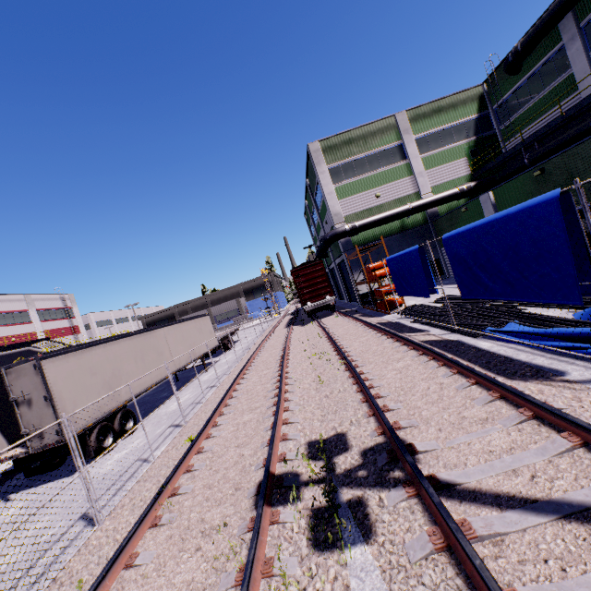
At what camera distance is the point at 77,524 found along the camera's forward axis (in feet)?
19.2

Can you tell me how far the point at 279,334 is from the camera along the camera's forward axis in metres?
24.5

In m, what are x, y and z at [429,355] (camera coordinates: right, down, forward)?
(3.63, 1.61, 7.97)

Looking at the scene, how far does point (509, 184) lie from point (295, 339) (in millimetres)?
15133

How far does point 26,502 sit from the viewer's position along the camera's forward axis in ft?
28.0

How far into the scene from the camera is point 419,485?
3.68 metres

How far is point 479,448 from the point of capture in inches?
162

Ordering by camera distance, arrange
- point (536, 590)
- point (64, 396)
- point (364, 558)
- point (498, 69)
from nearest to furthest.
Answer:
point (536, 590)
point (364, 558)
point (64, 396)
point (498, 69)

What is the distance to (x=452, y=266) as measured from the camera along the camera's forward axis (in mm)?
8656

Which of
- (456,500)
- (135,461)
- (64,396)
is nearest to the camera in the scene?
(456,500)

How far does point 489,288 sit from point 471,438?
4.33 m

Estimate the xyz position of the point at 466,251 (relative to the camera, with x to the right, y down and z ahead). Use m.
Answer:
(4.47, -1.14, 7.71)

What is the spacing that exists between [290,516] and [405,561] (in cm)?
157

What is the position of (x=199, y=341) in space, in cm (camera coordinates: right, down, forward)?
(-679, 321, 2078)

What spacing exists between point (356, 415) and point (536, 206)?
202 inches

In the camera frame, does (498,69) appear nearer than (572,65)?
No

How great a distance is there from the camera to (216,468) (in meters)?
5.87

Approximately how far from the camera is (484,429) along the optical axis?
445cm

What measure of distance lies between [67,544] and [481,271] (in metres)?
10.3

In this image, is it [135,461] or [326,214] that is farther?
[326,214]

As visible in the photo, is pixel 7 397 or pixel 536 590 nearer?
pixel 536 590

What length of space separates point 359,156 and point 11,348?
155 feet

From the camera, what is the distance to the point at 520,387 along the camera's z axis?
517 cm
